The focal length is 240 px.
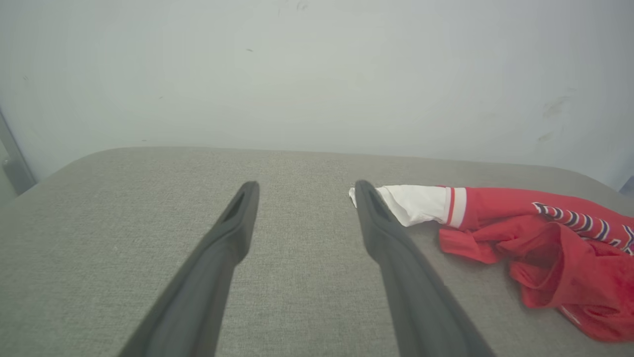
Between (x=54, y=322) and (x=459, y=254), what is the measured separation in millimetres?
352

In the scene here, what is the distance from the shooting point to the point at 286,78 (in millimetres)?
552

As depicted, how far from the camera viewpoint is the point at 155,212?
0.275 metres

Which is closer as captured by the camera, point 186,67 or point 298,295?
point 298,295

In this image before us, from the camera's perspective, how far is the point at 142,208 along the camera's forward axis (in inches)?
10.96

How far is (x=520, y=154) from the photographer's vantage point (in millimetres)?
715

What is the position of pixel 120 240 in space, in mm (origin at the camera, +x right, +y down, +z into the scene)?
(-197, 70, 237)

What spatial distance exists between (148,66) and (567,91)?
106.0cm

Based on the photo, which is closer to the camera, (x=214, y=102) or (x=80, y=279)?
(x=80, y=279)

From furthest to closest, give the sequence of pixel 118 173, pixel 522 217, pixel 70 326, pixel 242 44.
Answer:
pixel 242 44, pixel 118 173, pixel 522 217, pixel 70 326

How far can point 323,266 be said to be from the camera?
23.4 cm

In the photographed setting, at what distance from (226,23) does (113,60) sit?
0.260 m

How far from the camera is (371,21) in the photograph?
20.15 inches

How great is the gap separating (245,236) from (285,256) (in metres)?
0.167

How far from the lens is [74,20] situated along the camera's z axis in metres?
0.455

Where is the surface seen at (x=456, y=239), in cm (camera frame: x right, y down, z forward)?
(14.4, 7.0, 24.5)

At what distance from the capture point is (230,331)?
0.586 feet

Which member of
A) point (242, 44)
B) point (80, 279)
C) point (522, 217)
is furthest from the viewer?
point (242, 44)

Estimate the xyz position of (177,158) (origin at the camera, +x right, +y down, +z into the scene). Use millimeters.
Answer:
(-229, -21, 398)

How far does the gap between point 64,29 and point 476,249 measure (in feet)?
2.627

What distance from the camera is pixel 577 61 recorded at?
0.589 meters

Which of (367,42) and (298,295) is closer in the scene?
(298,295)

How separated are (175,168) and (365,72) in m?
0.444
